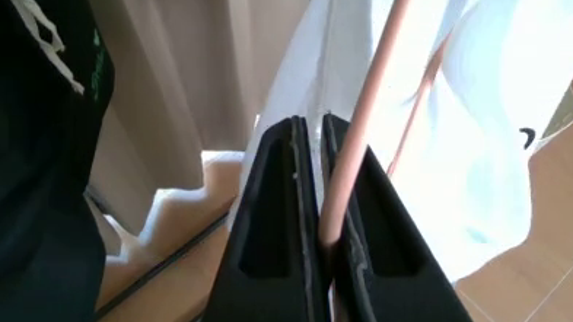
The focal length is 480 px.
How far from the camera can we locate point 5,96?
1.139ft

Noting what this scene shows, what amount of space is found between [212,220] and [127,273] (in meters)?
0.248

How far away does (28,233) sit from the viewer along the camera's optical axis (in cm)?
38.3

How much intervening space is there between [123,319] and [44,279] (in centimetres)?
78.9

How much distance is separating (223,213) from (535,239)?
2.699 feet

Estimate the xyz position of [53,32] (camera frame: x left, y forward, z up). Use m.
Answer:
(0.204, 0.404, 0.112)

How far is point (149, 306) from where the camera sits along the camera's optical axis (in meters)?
1.140

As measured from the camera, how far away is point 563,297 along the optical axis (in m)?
1.165

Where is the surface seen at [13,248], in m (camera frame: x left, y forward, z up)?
(0.217, 0.368, -0.070)

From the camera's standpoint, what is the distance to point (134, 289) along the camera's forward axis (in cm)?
115.2

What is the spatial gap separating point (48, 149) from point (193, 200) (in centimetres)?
88.0

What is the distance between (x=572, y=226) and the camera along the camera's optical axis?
125.9 centimetres

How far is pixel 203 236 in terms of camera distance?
1227 millimetres

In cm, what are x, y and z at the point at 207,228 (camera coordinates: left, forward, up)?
(20.7, 123.2, -17.6)

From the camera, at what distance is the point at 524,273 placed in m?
1.200

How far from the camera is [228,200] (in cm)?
128.0
